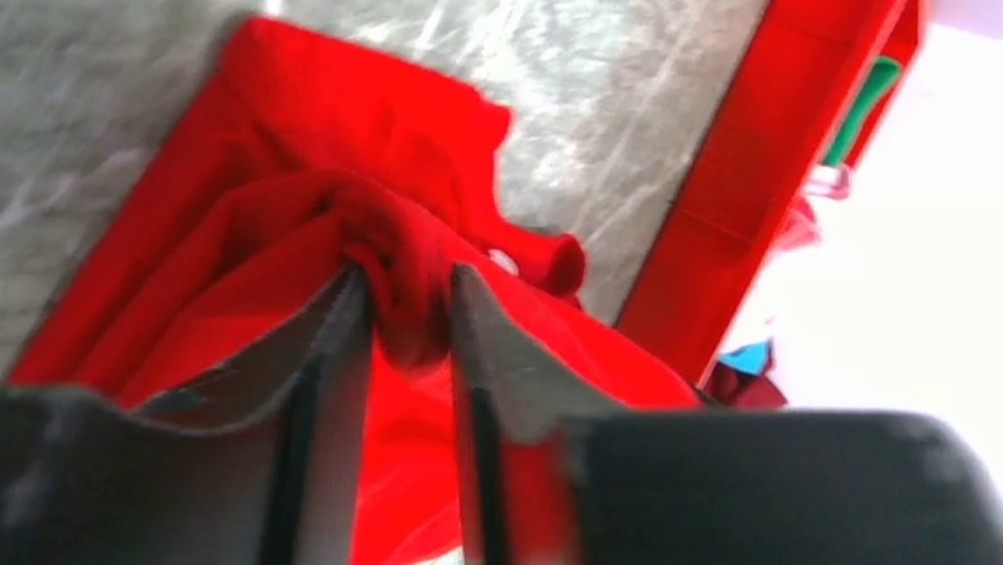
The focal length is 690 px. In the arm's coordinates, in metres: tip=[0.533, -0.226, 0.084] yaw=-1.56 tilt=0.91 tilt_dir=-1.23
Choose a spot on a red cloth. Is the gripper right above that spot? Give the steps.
Red cloth: at (323, 153)
Where the gripper would land: (328, 226)
Error right in the image ≈ 0.019 m
Error up in the image ≈ 0.002 m
Image right, in the arm's axes = (cos(yaw), sin(yaw)) = (cos(-1.56), sin(-1.56)) = (0.011, -1.000)
Image up, in the arm's axes = (-sin(yaw), cos(yaw)) = (1.000, 0.011)
Move = error right × image right + error up × image up = 0.019 × (0.011, -1.000) + 0.002 × (1.000, 0.011) = (0.002, -0.019) m
Target = tip + move = (0.533, -0.226) + (0.002, -0.019) = (0.535, -0.245) m
Length of the move = √(0.002² + (-0.019)²) = 0.019 m
Lined up (within 0.02 m)? 0.019 < 0.02, so yes
